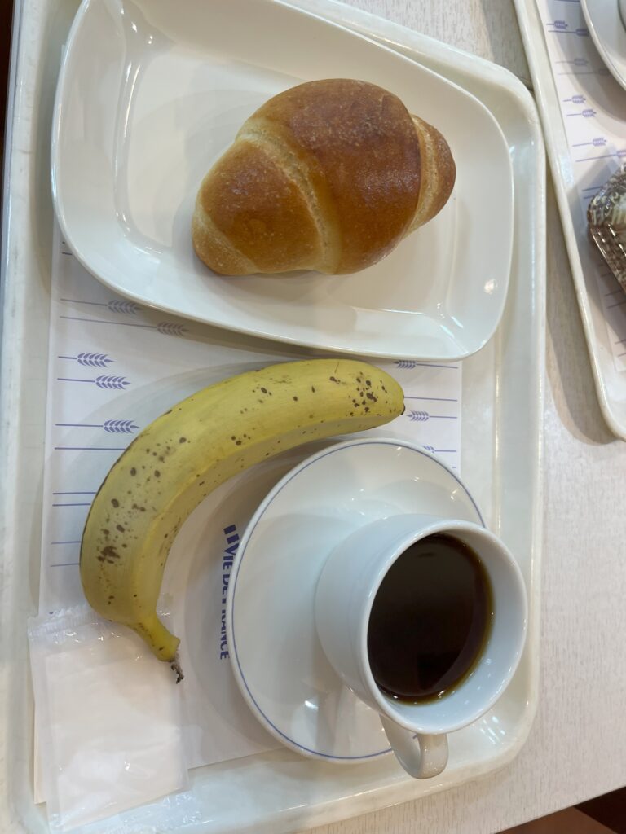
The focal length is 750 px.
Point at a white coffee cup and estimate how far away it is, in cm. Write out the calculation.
Pixel: (353, 622)
Opposite edges: (383, 520), (443, 767)
Apparent size = √((443 - 383)² + (767 - 520)²) = 254 px
Physical size ≈ 11.1 cm
Depth = focal length · physical size / apparent size = 750 · 11.1 / 254 = 32.8 cm
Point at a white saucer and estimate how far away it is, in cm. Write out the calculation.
Pixel: (293, 576)
Opposite edges: (271, 733), (372, 438)
Apparent size = √((372 - 271)² + (733 - 438)²) = 312 px
Physical size ≈ 14.6 cm
Depth = focal length · physical size / apparent size = 750 · 14.6 / 312 = 35.1 cm
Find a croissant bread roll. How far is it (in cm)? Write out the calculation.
Pixel: (319, 183)
Opposite edges: (192, 234), (443, 138)
Apparent size = √((443 - 192)² + (234 - 138)²) = 269 px
Physical size ≈ 12.3 cm
Depth = focal length · physical size / apparent size = 750 · 12.3 / 269 = 34.3 cm
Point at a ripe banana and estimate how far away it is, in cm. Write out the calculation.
Pixel: (205, 464)
Opposite edges: (82, 580), (350, 359)
Apparent size = √((350 - 82)² + (580 - 359)²) = 347 px
Physical size ≈ 14.8 cm
Depth = focal length · physical size / apparent size = 750 · 14.8 / 347 = 32.0 cm
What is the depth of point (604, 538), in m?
0.452
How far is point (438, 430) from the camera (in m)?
0.411
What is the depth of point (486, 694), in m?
0.329
